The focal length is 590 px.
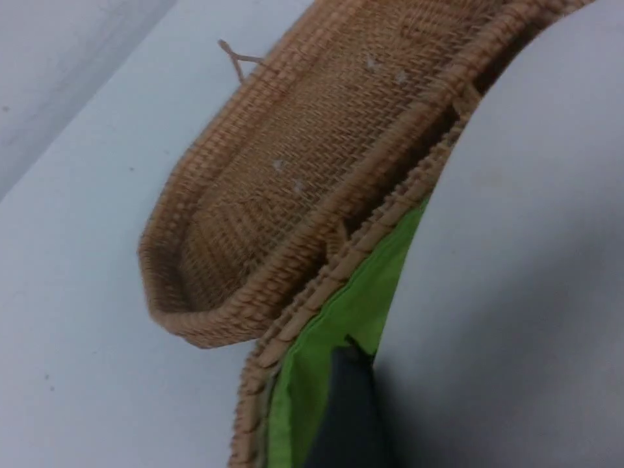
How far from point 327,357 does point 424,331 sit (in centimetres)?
16.9

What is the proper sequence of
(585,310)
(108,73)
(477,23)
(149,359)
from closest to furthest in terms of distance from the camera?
(585,310), (477,23), (149,359), (108,73)

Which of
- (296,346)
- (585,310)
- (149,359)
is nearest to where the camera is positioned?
(585,310)

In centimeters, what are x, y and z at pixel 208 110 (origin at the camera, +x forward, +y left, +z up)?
(47.7, 8.4, 10.1)

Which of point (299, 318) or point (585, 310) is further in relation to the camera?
point (299, 318)

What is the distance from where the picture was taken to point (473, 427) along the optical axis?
8.5 centimetres

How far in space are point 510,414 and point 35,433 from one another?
0.472m

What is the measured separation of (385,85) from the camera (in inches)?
13.25

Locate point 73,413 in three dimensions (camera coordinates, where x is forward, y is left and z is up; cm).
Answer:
(45.1, 18.7, -14.1)

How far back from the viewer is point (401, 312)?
0.315 feet

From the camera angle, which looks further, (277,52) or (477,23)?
(277,52)

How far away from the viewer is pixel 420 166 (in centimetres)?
23.8

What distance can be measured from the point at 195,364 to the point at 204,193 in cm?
12.3

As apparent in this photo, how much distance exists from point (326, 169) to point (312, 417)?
13.8 centimetres

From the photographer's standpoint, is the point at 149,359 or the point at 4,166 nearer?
the point at 149,359

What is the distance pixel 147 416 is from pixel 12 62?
340 mm

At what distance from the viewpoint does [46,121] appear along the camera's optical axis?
571 mm

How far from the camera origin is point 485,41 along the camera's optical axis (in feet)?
0.864

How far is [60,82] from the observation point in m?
0.556

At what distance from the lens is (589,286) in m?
0.082

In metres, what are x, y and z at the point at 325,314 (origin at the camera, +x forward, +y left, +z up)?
(0.237, -0.005, -0.032)

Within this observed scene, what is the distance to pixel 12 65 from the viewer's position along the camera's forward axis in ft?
1.710

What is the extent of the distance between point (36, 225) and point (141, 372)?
7.75 inches
